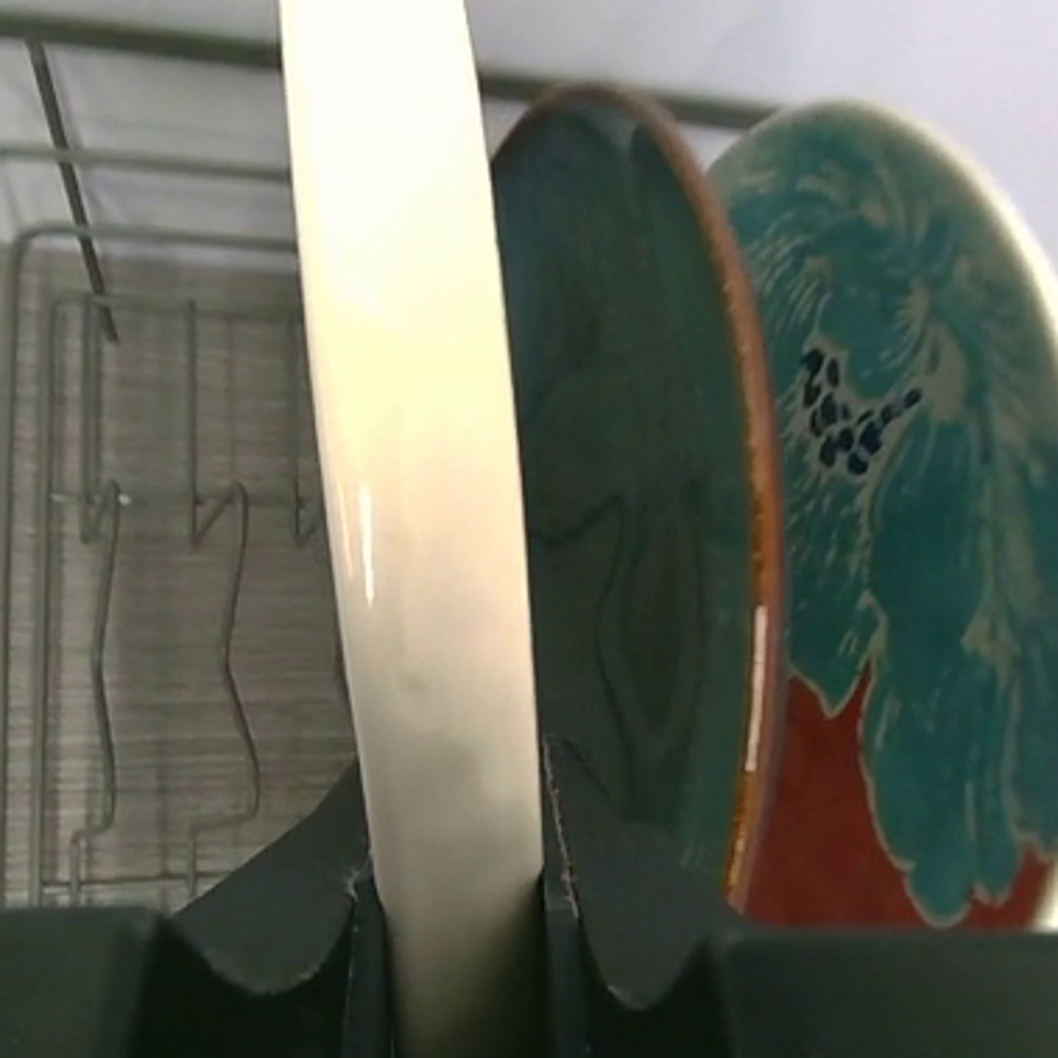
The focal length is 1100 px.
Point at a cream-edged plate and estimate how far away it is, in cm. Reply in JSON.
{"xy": [411, 364], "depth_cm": 7.7}
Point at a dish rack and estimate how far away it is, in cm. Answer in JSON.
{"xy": [138, 710], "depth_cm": 32.6}
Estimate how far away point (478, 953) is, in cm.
8.7
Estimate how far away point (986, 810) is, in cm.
19.1
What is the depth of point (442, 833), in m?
0.08
